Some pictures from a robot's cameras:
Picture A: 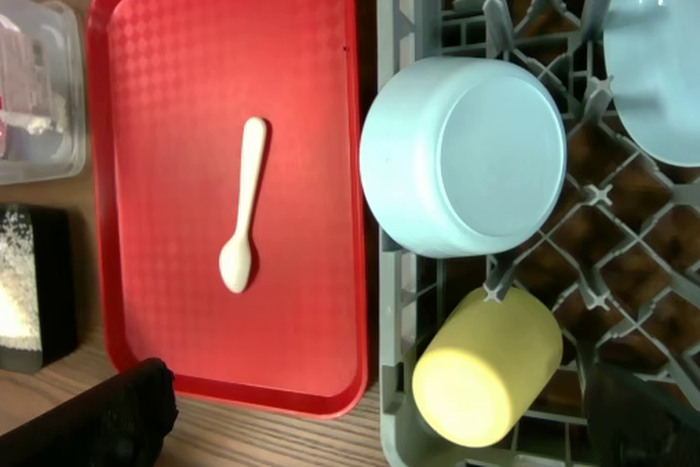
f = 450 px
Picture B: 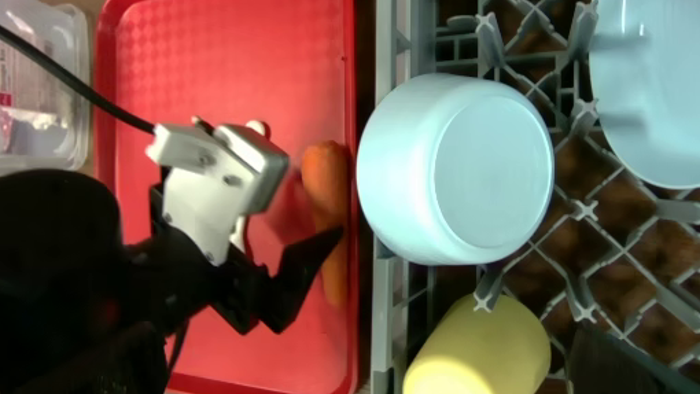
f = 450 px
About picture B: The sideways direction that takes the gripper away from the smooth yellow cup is left.
